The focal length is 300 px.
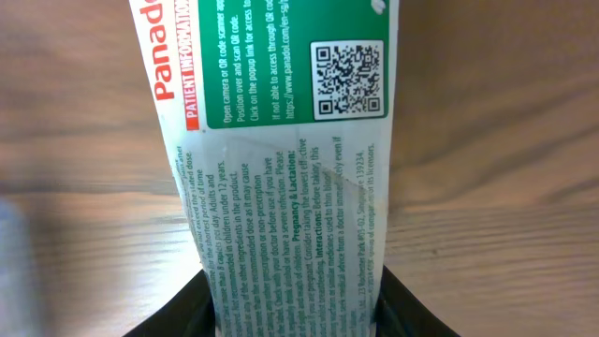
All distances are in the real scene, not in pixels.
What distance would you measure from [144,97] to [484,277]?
19.5cm

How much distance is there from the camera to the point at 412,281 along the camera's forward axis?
158 mm

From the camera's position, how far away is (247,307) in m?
0.067

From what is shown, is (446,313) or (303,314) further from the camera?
(446,313)

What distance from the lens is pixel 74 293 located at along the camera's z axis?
0.544ft

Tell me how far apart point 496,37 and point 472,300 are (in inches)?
5.19

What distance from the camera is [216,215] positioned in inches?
2.44

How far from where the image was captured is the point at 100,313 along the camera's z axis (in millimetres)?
167

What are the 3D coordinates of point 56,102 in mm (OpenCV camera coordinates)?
(-121, -33, 151)

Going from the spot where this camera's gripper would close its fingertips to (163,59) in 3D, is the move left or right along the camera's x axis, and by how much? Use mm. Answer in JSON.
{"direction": "left", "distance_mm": 25}

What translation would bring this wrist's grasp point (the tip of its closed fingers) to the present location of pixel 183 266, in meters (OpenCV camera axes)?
(-0.060, 0.018, 0.066)

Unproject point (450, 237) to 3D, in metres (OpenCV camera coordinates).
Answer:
(0.078, 0.036, 0.154)

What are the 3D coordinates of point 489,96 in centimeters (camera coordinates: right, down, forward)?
(9.2, -3.4, 14.4)

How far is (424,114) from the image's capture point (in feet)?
0.478

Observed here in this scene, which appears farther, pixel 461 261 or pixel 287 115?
pixel 461 261

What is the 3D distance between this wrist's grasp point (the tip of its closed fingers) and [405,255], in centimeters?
8.4

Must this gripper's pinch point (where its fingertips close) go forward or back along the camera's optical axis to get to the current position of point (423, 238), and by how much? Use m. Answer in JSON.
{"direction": "forward", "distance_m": 0.060}

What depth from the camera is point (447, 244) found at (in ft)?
0.507

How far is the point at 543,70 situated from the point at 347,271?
14.6 cm

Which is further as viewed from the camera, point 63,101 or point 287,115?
point 63,101

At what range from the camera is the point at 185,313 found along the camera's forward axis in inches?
2.36

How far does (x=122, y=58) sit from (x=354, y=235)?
0.145 metres

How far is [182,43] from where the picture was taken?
0.056 m

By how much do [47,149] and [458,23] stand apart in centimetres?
21.2
